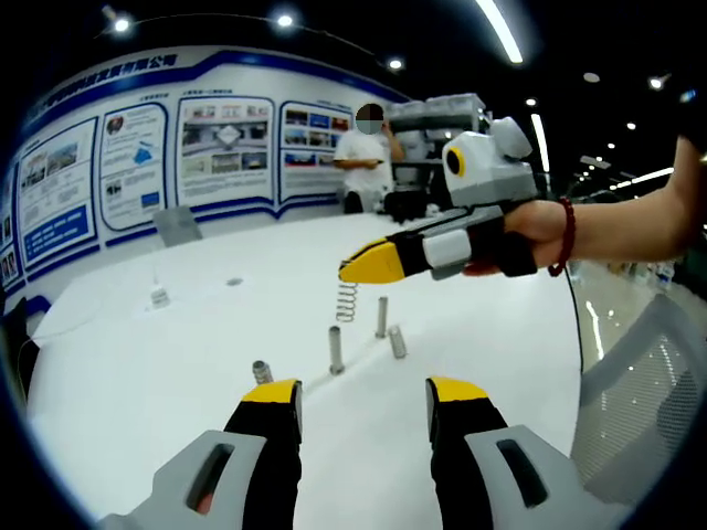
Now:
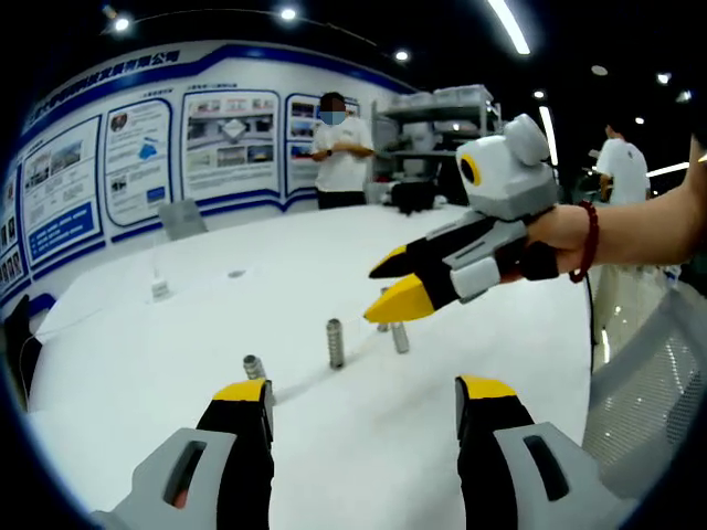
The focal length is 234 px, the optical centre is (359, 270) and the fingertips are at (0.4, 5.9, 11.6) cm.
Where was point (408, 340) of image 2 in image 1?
[405, 346]
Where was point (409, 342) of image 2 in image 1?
[406, 348]
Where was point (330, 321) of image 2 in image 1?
[331, 328]
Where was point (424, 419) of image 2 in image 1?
[422, 419]
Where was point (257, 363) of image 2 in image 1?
[266, 369]
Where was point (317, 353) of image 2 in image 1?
[319, 359]
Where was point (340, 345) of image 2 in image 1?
[341, 351]
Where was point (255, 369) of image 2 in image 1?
[264, 374]
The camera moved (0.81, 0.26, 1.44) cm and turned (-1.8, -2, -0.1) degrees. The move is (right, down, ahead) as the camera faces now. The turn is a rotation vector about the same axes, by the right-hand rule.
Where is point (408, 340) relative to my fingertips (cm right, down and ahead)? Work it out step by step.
Same point in image 1: (405, 346)
Lens distortion: small
Without the rotation = (405, 346) rotated by (1.8, 2, 0.1) degrees = (413, 339)
Shift in x = 413 - 408 = 5 px, too small to triangulate
Depth by eye ≈ 27.1 cm
Right of the camera ≈ 6.0 cm
Down from the camera ≈ 8.6 cm
From the fingertips = (right, down, depth) - fingertips = (6.0, 8.6, 27.1) - (0.4, 5.9, 11.6) = (5.6, 2.7, 15.5) cm
Between the fingers? no
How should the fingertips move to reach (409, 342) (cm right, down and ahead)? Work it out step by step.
Same point in image 1: (406, 348)
Lens distortion: small
Without the rotation = (406, 348) rotated by (1.8, 2, 0.1) degrees = (414, 341)
Shift in x = 414 - 409 = 5 px, too small to triangulate
Depth by eye ≈ 26.8 cm
Right of the camera ≈ 6.0 cm
Down from the camera ≈ 8.7 cm
From the fingertips = (right, down, depth) - fingertips = (6.0, 8.7, 26.8) - (0.4, 5.9, 11.6) = (5.6, 2.8, 15.2) cm
Between the fingers? no
